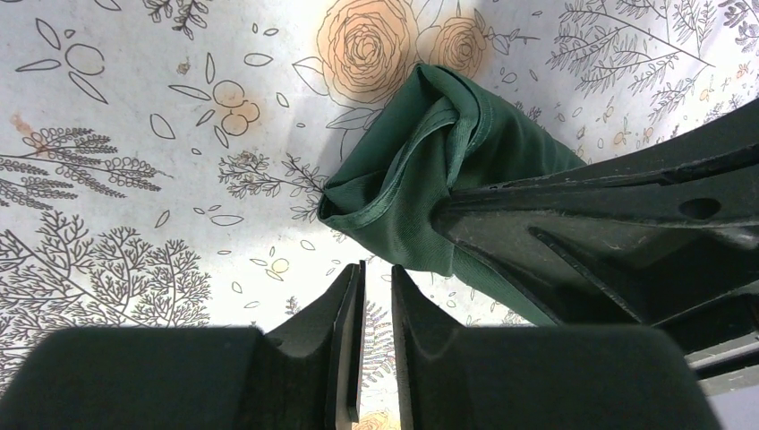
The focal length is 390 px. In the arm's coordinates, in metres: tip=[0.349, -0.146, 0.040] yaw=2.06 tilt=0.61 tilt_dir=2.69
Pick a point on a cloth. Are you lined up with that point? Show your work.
Cloth: at (449, 141)
Going straight down, the gripper lands at: (344, 232)
Error right in the picture ~ 0.028 m
Error up in the picture ~ 0.048 m
Picture right, in the arm's axes = (cos(yaw), sin(yaw)) = (cos(2.06), sin(2.06)) = (-0.470, 0.883)
Picture up, in the arm's axes = (-sin(yaw), cos(yaw)) = (-0.883, -0.470)
Move = error right * picture right + error up * picture up = 0.028 * (-0.470, 0.883) + 0.048 * (-0.883, -0.470) = (-0.056, 0.002) m
Target = tip + move = (0.349, -0.146) + (-0.056, 0.002) = (0.293, -0.144) m
Length of the move = sqrt((-0.056)**2 + 0.002**2) = 0.056 m
Lined up (within 0.02 m)? 0.056 >= 0.02, so no
